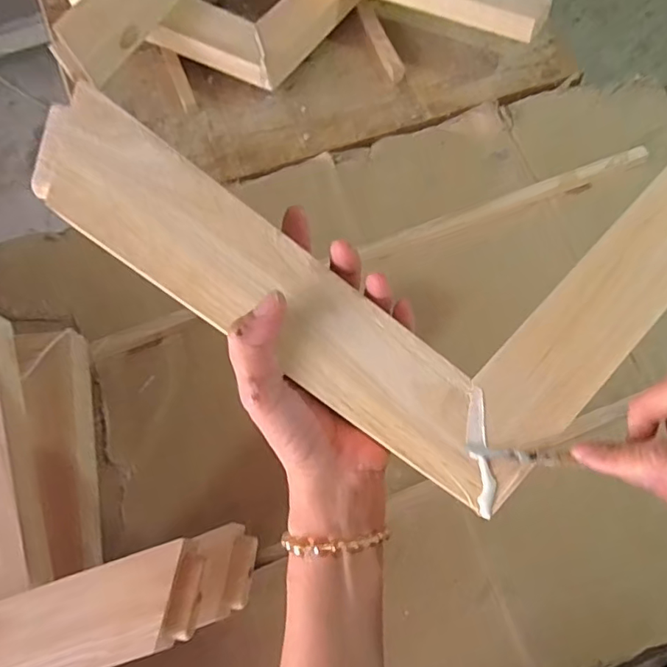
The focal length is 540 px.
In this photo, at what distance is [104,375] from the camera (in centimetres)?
56.3

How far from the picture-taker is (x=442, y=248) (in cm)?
58.9

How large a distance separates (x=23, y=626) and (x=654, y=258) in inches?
17.42

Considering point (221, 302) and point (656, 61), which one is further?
point (656, 61)

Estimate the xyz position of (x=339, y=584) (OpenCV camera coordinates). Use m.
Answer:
(0.005, 0.139, 0.282)

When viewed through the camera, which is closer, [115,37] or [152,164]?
[152,164]

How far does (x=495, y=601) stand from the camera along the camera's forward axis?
0.43 metres

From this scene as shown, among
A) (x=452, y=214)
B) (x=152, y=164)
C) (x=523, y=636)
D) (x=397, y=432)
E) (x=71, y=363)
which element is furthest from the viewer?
(x=452, y=214)

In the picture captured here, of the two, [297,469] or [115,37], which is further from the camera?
[115,37]

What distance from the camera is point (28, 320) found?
1.943 ft

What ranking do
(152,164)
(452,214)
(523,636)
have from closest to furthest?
(152,164), (523,636), (452,214)

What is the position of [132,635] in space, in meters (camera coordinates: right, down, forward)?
(-0.125, 0.196, 0.345)

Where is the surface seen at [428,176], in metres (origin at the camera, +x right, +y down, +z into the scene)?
(0.116, -0.173, 0.634)

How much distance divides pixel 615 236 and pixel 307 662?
289mm

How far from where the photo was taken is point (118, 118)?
1.064ft

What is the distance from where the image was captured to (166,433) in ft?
1.77

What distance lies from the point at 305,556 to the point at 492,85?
63.4 centimetres

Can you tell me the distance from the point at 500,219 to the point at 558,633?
16.69 inches

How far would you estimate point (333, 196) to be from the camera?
0.63 m

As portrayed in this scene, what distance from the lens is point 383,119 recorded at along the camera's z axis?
26.90 inches

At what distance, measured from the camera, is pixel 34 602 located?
359 mm

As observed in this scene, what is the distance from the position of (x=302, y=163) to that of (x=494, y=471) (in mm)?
477

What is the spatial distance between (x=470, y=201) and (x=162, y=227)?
40.0 cm
